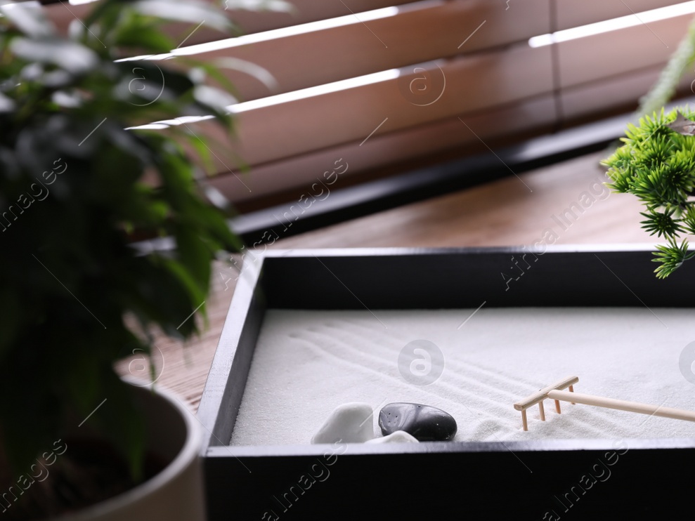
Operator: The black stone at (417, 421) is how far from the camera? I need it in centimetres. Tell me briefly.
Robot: The camera is 76.6 centimeters from the black stone at (417, 421).
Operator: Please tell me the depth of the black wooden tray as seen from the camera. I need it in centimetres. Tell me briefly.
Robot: Approximately 70.9 centimeters.
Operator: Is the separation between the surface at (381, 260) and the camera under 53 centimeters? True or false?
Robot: false
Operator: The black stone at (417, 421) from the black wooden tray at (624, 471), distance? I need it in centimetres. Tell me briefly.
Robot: approx 11.7 centimeters
